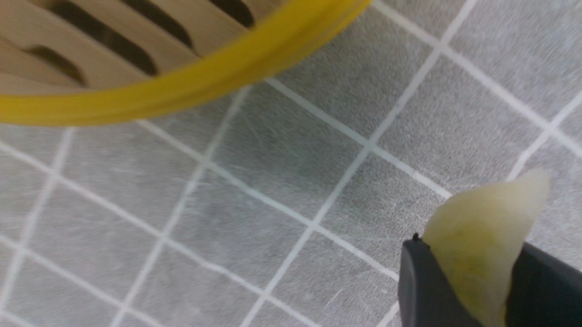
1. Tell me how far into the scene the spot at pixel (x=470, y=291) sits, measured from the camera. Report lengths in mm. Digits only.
101
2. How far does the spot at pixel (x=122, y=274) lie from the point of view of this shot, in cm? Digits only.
18.0
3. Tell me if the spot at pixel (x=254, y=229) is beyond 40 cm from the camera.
Nope.
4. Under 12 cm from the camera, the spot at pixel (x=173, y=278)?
Nope.
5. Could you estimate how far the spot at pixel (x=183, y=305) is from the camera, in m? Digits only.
0.183
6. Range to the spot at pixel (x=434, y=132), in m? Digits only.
0.150
